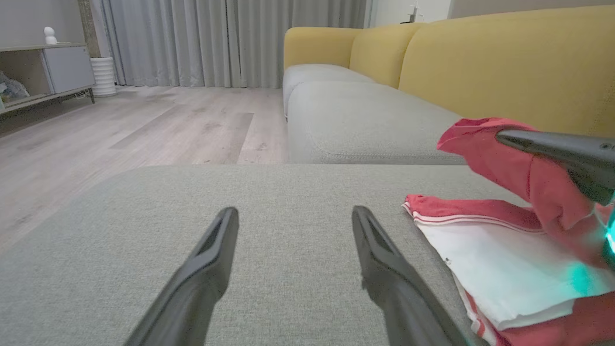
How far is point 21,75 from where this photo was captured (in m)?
1.91

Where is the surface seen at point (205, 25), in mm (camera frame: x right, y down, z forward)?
(-1164, -1679, 3289)

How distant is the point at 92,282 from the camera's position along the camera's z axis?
21.5cm

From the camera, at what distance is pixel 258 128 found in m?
1.96

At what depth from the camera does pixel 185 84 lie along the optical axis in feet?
11.49

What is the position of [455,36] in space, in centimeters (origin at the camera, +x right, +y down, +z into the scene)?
(56.1, -52.0, 113.7)

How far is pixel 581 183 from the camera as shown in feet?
0.64

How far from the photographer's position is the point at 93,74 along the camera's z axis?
2.42 metres

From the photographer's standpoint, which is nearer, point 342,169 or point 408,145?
point 342,169

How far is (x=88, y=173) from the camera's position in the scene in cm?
121.7

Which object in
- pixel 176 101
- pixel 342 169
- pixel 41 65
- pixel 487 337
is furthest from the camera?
pixel 176 101

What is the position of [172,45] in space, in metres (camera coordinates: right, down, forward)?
(-1.575, -1.486, 3.322)

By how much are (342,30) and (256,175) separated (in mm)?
2617

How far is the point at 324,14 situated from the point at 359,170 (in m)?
3.45

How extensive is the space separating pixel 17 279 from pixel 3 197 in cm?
121.6

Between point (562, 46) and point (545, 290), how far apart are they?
0.76 m

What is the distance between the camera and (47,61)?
191.0 cm

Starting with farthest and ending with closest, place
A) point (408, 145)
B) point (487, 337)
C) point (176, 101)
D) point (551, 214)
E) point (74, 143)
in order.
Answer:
point (176, 101) → point (74, 143) → point (408, 145) → point (551, 214) → point (487, 337)

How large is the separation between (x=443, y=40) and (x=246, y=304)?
133.4 cm

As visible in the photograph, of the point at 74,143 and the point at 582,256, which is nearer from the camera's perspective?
the point at 582,256

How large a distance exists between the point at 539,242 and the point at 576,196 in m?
0.07

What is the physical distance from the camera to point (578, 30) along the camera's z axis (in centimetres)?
66.1
